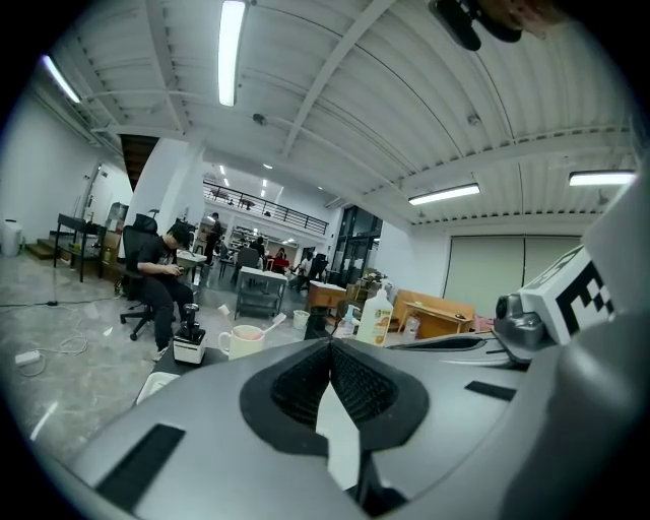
Q: Work out how far the spot at pixel 254,150 is from the camera's viewpoint.
A: 2.13 metres.
Q: In this picture, how far from the camera is the cup @ 242,340?
A: 0.31 metres.
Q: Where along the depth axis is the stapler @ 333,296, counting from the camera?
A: No stapler in view.
Q: the depth at the spot at pixel 385,126?
A: 1.45 metres.
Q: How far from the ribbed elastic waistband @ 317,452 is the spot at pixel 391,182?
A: Not in view.
